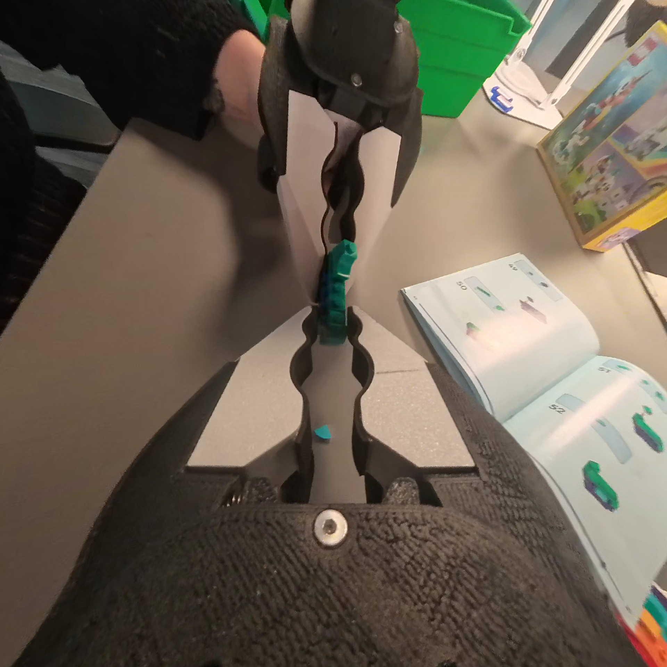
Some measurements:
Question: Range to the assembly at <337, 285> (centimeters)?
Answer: 13.8 cm

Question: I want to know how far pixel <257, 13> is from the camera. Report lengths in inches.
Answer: 9.9 in

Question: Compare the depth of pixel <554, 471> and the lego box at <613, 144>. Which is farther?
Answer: the lego box at <613, 144>

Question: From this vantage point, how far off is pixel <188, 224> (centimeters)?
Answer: 20.1 cm

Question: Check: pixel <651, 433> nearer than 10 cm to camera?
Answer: nope

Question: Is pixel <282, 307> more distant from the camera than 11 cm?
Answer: yep

